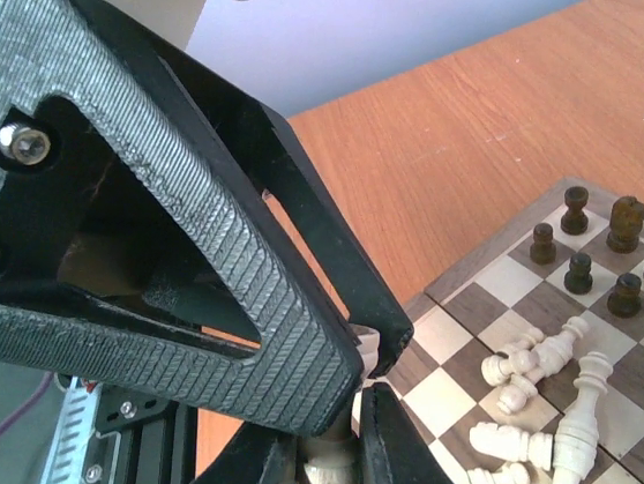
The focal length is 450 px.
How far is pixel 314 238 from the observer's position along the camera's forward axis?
11.5cm

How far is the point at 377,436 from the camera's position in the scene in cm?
6.6

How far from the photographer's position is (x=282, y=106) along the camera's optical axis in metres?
0.63

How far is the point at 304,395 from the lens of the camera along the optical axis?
6.8 cm

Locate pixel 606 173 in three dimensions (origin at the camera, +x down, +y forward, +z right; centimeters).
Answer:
(-5.3, 35.0, 22.3)

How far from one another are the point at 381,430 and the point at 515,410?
0.20 meters

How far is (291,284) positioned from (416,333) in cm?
23.8

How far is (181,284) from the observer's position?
12.9 cm

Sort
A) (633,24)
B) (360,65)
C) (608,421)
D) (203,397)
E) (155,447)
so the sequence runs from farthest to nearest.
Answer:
(360,65), (633,24), (155,447), (608,421), (203,397)

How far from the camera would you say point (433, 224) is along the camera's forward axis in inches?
14.89

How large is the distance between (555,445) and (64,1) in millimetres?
246

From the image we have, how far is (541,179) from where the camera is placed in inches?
14.51

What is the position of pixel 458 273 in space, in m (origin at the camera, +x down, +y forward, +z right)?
(0.021, 0.309, 0.094)

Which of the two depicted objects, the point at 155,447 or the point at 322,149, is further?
the point at 322,149

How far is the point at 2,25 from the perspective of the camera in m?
0.07

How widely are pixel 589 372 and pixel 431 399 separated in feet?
0.28

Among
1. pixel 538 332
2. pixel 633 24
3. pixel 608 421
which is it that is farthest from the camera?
pixel 633 24

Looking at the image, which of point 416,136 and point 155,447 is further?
point 416,136

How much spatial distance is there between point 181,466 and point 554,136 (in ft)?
1.32

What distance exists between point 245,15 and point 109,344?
1.813 feet

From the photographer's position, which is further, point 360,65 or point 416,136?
point 360,65

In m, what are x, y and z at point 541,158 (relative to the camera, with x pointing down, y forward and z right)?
(-0.071, 0.384, 0.188)

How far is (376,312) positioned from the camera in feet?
0.35
